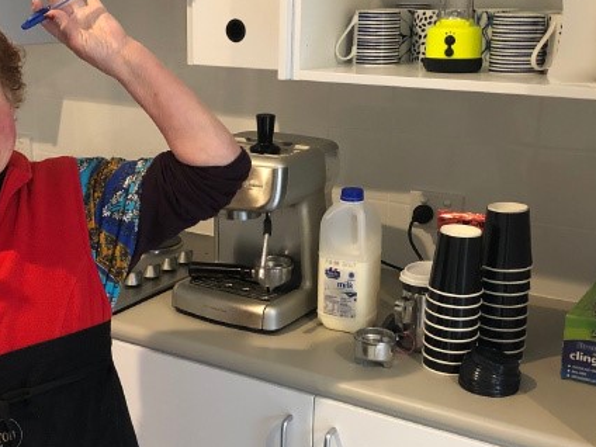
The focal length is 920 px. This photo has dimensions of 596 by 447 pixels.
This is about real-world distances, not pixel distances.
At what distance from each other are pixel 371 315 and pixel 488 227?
324 millimetres

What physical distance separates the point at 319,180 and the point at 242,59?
281mm

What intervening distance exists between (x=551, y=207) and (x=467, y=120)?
0.25m

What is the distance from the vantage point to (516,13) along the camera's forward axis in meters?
1.63

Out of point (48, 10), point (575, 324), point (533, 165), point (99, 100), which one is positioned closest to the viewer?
point (48, 10)

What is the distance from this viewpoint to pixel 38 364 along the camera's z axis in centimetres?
128

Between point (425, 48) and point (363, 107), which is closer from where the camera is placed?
point (425, 48)

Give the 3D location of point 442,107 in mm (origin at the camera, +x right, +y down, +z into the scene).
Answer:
(309, -249, 2003)

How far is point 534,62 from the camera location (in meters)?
1.62

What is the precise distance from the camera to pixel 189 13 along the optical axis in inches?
72.5

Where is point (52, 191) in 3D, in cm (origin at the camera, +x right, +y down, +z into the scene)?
(-36, -5, 133)

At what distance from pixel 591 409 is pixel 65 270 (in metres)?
0.87

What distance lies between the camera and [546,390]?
1569mm

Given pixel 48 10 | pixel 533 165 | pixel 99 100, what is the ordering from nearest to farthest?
pixel 48 10 < pixel 533 165 < pixel 99 100

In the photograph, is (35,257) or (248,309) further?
(248,309)

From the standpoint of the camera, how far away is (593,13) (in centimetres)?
146

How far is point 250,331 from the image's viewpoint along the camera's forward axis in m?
1.76

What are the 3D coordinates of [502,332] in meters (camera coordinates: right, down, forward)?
(0.35, 0.19, 1.59)

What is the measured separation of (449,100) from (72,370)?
1.05 m

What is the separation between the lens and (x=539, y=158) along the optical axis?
1.91 m

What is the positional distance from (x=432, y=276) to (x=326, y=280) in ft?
0.80

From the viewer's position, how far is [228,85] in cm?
224
